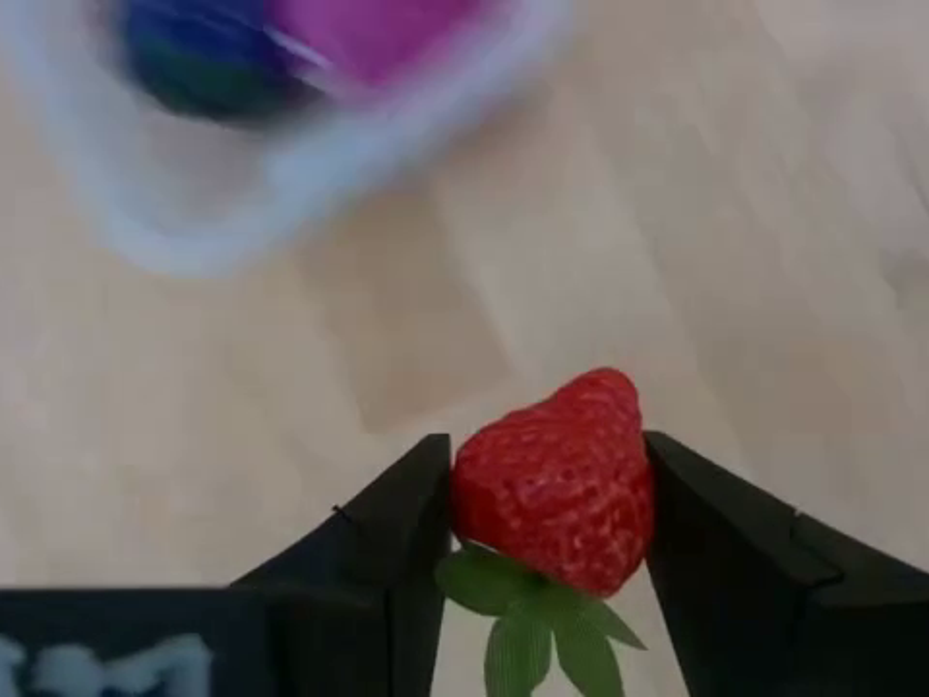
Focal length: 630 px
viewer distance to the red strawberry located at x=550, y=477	0.085 metres
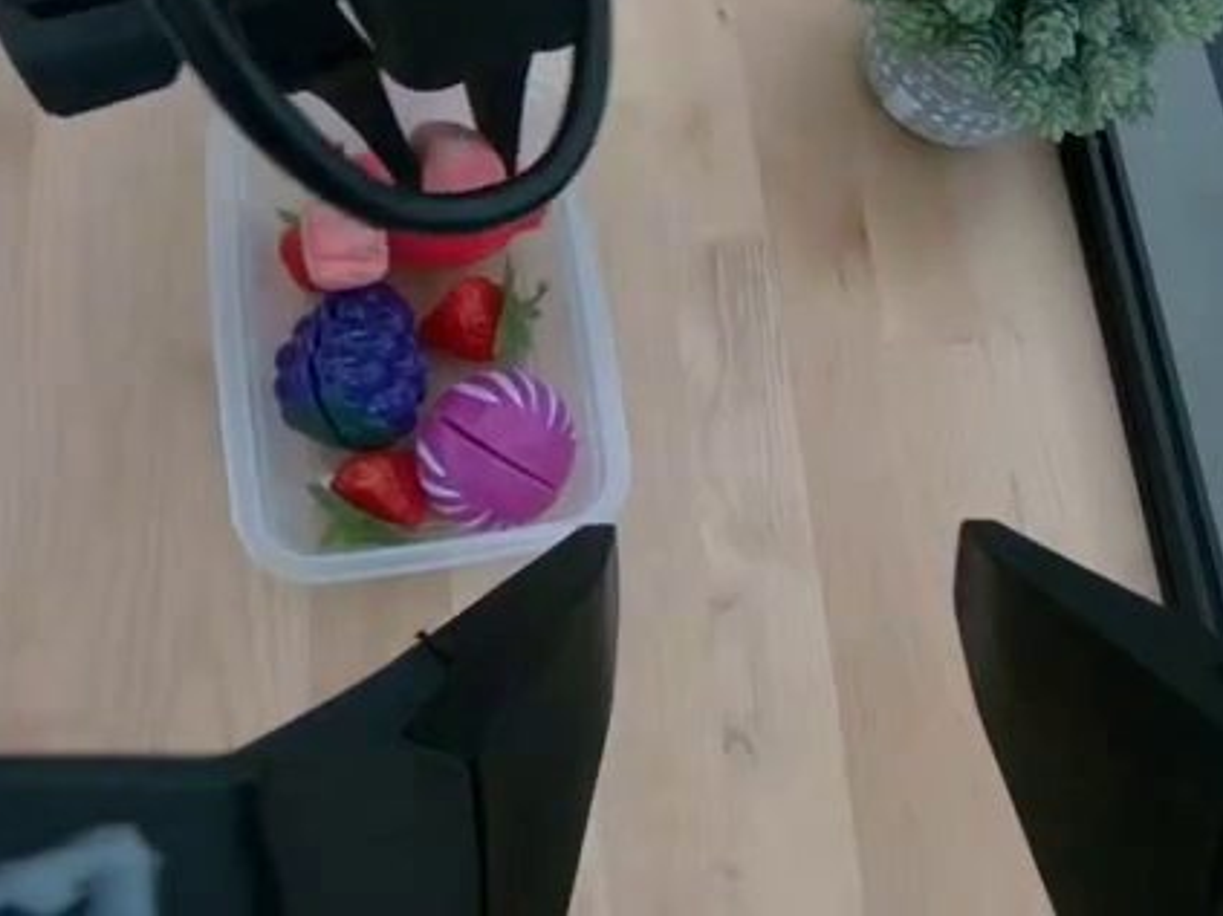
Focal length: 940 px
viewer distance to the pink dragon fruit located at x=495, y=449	0.304 metres
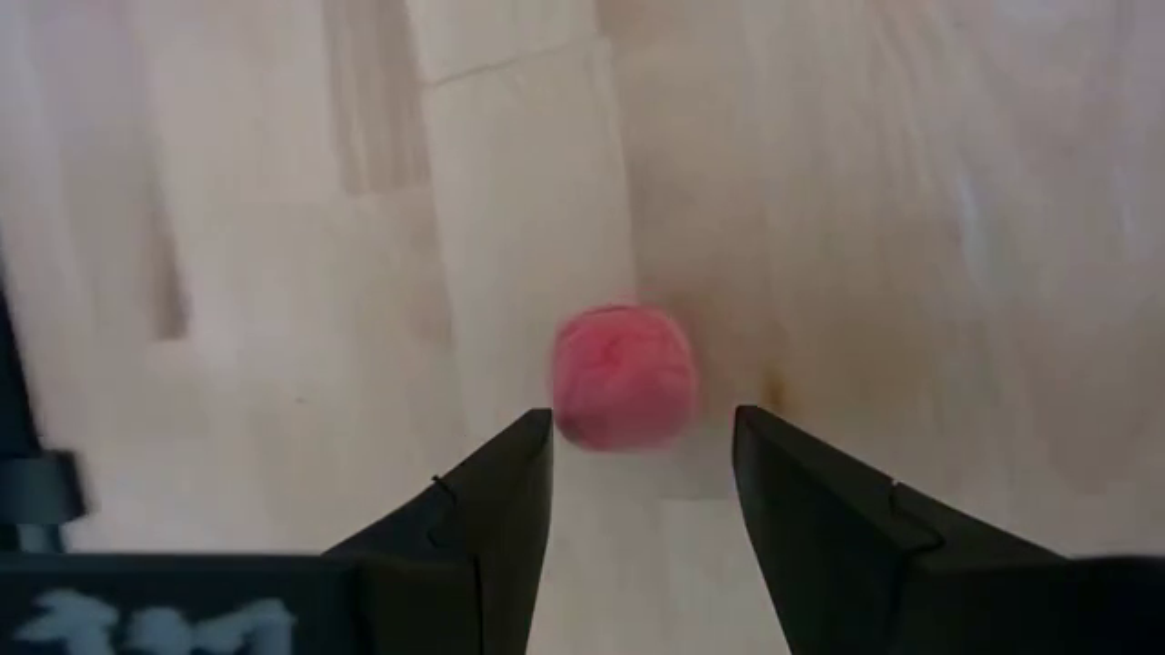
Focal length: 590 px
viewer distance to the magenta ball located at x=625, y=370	0.109 metres
